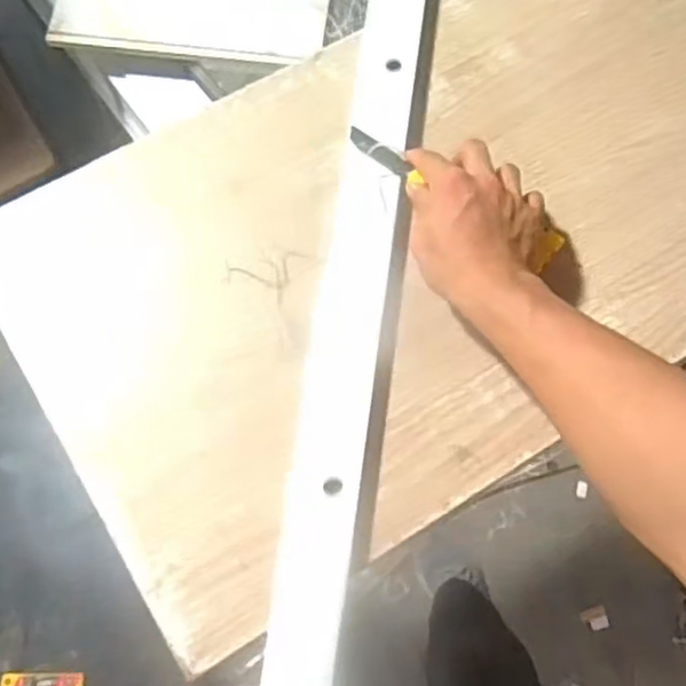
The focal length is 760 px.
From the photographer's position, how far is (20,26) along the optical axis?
1737mm

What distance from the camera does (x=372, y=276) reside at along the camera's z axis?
57.5 centimetres

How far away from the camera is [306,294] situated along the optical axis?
1.937 ft

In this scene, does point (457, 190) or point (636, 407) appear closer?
point (636, 407)

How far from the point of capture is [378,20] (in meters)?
0.645

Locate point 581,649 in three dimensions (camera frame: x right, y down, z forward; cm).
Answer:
(43.6, 56.1, 134.2)

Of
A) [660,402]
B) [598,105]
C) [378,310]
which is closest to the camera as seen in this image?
[660,402]

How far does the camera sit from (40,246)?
590 mm

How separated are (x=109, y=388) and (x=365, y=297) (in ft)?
0.647

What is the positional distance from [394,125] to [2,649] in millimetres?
1122

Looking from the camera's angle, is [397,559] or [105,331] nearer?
[105,331]

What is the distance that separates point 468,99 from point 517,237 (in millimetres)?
176

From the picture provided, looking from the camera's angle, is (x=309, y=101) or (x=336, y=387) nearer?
(x=336, y=387)

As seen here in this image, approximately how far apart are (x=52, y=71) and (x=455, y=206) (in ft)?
5.055

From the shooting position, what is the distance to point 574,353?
0.419m

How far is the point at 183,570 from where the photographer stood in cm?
52.6

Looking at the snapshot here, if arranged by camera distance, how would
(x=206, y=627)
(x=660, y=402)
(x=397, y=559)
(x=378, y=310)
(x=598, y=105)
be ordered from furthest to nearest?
1. (x=397, y=559)
2. (x=598, y=105)
3. (x=378, y=310)
4. (x=206, y=627)
5. (x=660, y=402)

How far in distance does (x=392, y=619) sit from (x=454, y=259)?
99.3 centimetres

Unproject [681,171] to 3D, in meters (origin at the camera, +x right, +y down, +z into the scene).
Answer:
(0.277, -0.140, 0.610)

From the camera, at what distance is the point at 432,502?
53.2 centimetres

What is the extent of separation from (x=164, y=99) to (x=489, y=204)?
3.258ft

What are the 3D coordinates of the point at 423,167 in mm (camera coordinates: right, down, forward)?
(61, -129, 565)

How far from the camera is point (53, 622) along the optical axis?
128.5 cm
